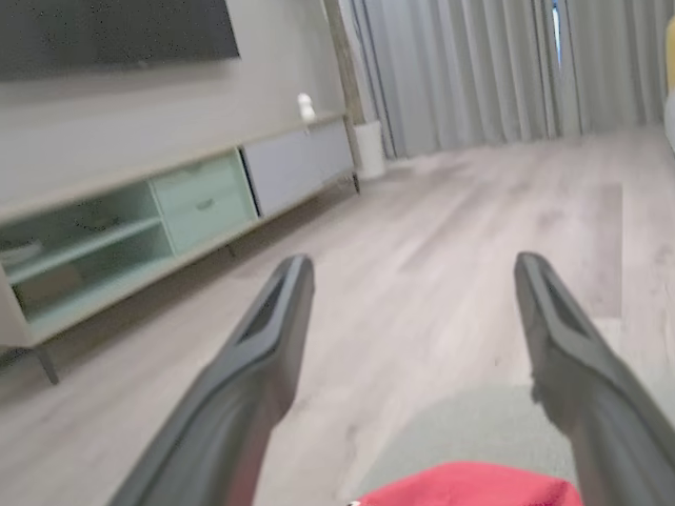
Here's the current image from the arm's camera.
Of the spot at pixel (x=549, y=24) and the spot at pixel (x=0, y=21), is the latter farther from the camera? No.
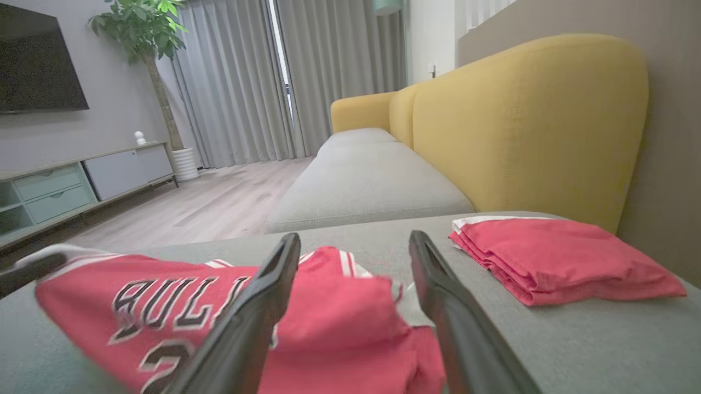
Of the spot at pixel (x=314, y=68) and the spot at pixel (x=106, y=277), is the latter farther from the camera? No.
